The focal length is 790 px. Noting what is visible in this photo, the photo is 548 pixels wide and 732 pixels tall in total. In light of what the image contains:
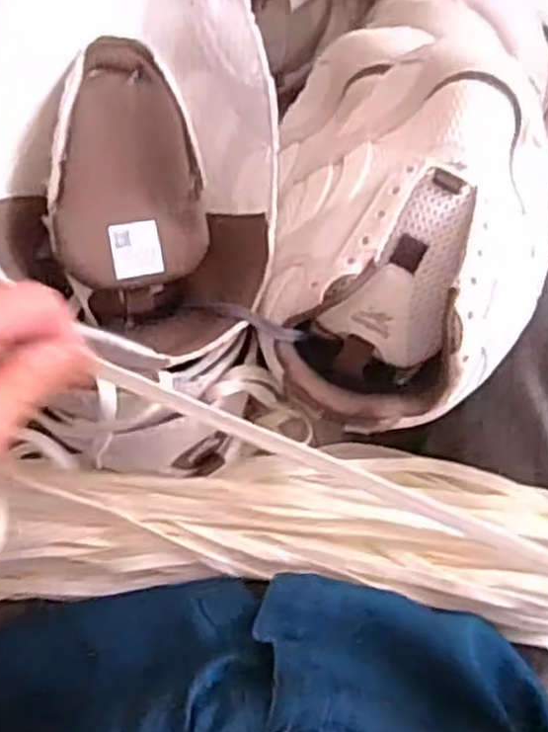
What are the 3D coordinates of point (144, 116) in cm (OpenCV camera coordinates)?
(-6.2, -11.8, 39.7)

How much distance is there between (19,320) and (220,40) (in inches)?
6.89

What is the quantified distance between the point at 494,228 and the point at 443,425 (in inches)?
4.65

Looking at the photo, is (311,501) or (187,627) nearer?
(187,627)

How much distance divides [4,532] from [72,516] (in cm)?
3.9

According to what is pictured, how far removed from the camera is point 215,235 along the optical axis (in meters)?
0.428

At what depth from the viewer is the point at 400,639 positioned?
391mm

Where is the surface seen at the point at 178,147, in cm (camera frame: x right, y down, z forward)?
(-4.7, -10.6, 40.8)

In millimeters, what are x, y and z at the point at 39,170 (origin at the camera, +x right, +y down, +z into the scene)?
(-110, -89, 384)

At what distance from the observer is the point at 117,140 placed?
394 millimetres

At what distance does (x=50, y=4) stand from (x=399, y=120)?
18.2cm

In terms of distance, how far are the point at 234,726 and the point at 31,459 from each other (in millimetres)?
202

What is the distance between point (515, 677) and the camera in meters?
0.396

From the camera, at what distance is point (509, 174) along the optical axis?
0.436 m

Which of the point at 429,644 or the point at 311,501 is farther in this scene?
the point at 311,501

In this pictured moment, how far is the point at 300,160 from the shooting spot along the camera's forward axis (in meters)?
0.461

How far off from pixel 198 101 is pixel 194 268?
8.1 cm

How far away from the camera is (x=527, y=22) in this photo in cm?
48.6

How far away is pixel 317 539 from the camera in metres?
0.431

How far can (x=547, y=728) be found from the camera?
15.07 inches
